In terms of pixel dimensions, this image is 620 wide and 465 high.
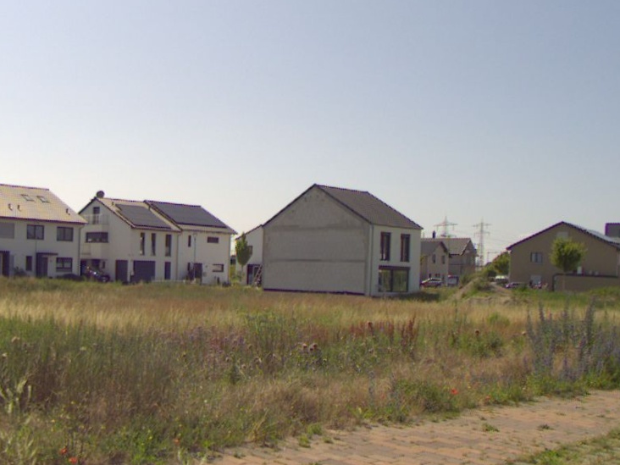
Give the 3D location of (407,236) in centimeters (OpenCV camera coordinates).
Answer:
(828, 38, 7922)

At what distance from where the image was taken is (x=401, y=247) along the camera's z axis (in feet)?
254

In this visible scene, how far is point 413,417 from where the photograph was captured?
8.42 meters

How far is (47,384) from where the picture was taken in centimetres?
753

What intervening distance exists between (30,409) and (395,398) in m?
3.67

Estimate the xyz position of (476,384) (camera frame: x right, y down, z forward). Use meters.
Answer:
(1.87, 1.71, 10.34)

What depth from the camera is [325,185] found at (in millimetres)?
77886

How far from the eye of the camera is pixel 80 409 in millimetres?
6693

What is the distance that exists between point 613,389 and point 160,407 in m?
7.26

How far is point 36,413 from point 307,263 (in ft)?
232

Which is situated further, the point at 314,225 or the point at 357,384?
the point at 314,225

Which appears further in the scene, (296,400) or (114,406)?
(296,400)

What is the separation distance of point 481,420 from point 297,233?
70.2 meters

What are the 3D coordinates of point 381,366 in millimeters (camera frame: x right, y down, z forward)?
(786, 1499, 10105)

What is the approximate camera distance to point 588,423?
9.02 meters

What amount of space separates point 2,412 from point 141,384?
1.20 meters

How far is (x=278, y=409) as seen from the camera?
738cm

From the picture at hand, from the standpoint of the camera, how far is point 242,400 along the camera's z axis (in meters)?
7.47

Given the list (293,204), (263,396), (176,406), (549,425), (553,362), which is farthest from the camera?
(293,204)

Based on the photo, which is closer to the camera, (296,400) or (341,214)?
(296,400)

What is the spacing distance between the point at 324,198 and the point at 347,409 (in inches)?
2713

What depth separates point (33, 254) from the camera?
75116mm

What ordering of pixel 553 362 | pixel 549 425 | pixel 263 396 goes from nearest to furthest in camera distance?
1. pixel 263 396
2. pixel 549 425
3. pixel 553 362
